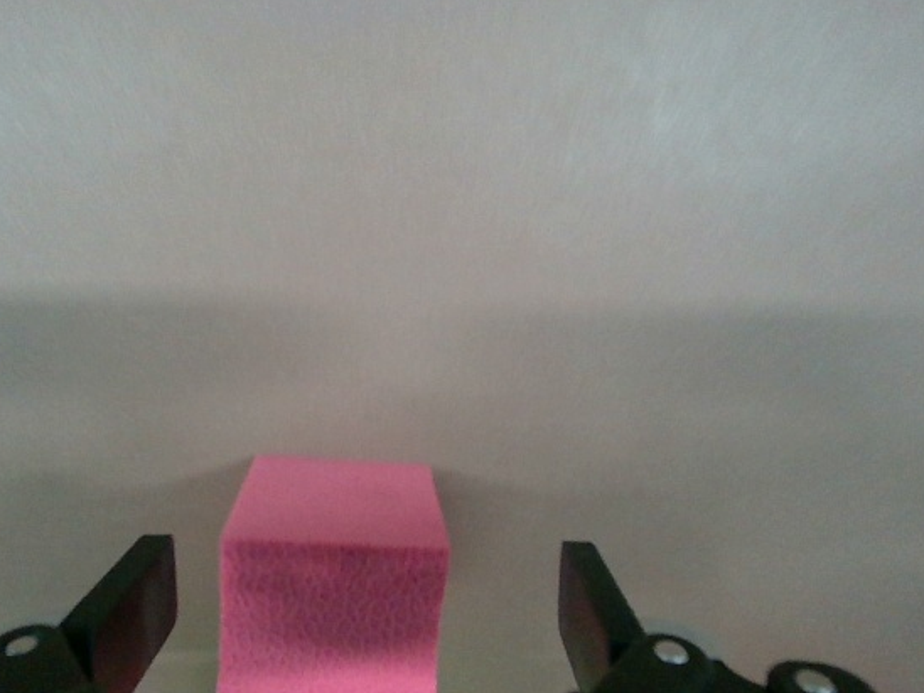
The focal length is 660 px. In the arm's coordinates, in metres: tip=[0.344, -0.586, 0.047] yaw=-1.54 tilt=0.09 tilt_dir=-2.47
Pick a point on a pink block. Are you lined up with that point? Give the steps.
Pink block: pixel (334, 547)
Going straight down, the gripper lands at: (368, 573)
Gap right in the picture ~ -0.008 m
Gap up in the picture ~ 0.009 m
Picture right, in the arm's axes = (cos(yaw), sin(yaw)) = (cos(-1.54), sin(-1.54)) = (0.031, -1.000)
Picture up, in the arm's axes = (-sin(yaw), cos(yaw)) = (1.000, 0.031)
Move = gap right * picture right + gap up * picture up = -0.008 * (0.031, -1.000) + 0.009 * (1.000, 0.031) = (0.009, 0.008) m
New position = tip + move = (0.344, -0.586) + (0.009, 0.008) = (0.353, -0.578) m
Distance to move = sqrt(0.009**2 + 0.008**2) = 0.012 m
Lined up (within 0.02 m)? 0.012 < 0.02, so yes
